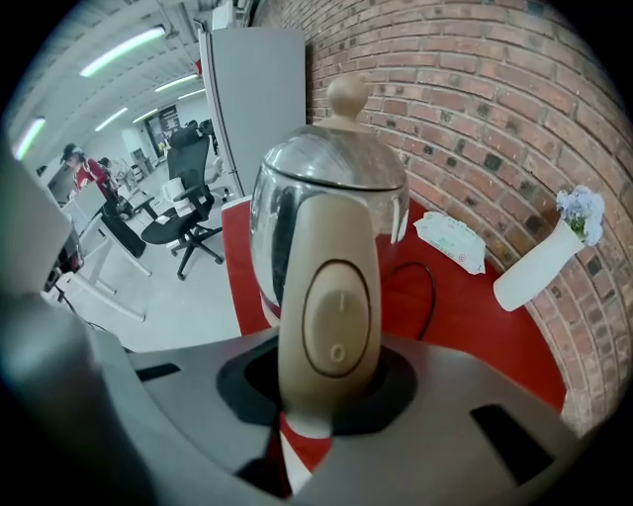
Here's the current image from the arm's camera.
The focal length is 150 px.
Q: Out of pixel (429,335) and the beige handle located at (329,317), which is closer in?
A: The beige handle located at (329,317) is nearer.
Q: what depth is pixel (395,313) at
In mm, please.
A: It's about 230 millimetres away.
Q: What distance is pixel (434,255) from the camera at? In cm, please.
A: Approximately 31.2 centimetres.
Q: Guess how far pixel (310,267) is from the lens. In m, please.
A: Close to 0.063 metres.
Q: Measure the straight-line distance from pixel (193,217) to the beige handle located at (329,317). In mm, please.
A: About 1274 millimetres.
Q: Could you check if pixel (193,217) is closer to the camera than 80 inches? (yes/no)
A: Yes
